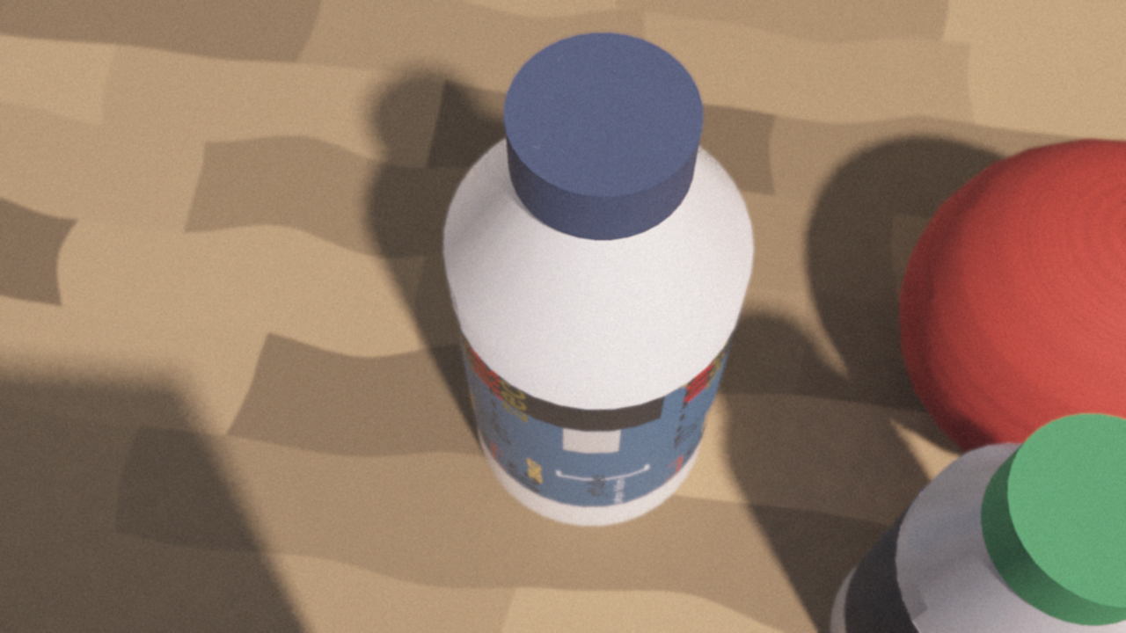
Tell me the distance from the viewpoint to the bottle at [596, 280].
approx. 18.9 cm
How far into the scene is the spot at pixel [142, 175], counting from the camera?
approx. 32.3 cm
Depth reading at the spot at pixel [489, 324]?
approx. 20.2 cm
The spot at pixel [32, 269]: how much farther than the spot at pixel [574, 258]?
approx. 12.3 cm
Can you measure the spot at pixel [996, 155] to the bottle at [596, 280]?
approx. 18.1 cm
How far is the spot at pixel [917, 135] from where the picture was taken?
approx. 32.8 cm
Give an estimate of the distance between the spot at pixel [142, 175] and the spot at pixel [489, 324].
approx. 16.3 cm
